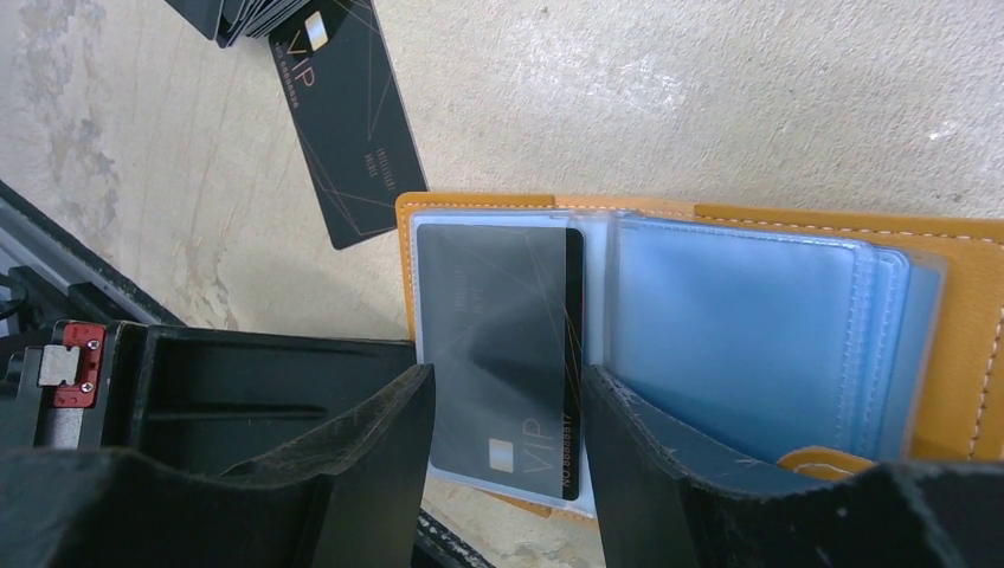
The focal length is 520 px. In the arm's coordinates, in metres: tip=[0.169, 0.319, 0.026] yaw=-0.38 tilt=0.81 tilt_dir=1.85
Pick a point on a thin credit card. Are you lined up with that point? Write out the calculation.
Thin credit card: pixel (329, 50)
Spot straight below the gripper: (506, 381)
Offset right in the picture ≈ -0.082 m
Offset up in the picture ≈ 0.102 m
Picture right, in the arm's axes = (cos(yaw), sin(yaw)) = (cos(-0.38), sin(-0.38)) = (0.929, -0.371)
Picture up, in the arm's axes = (-sin(yaw), cos(yaw)) = (0.371, 0.929)
Move = offset right · picture right + offset up · picture up = -0.082 · (0.929, -0.371) + 0.102 · (0.371, 0.929) = (-0.038, 0.125) m
New position = tip + move = (0.169, 0.319) + (-0.038, 0.125) = (0.131, 0.444) m
Length of the move = √((-0.038)² + 0.125²) = 0.131 m
Lined up (within 0.02 m)? 0.131 ≥ 0.02, so no
